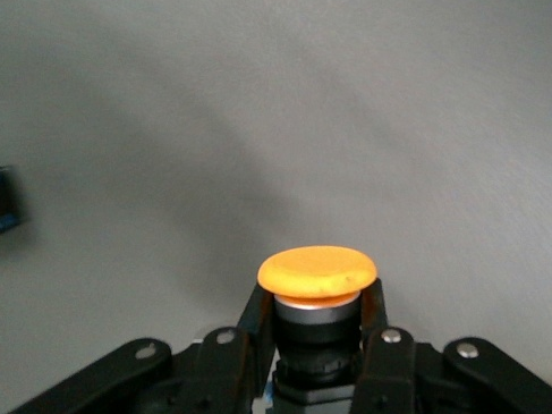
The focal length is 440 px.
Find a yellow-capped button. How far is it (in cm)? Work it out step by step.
Position in the image: (316, 272)
Edges: (257, 275), (376, 275)
Span in the image = 376 − 257 = 119 px
True span ≈ 3.9 cm
Distance = focal length × true span / span in the image = 440 × 3.9 / 119 = 14.4 cm
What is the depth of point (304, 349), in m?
0.13
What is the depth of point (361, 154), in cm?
22.9
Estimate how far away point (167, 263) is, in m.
0.23
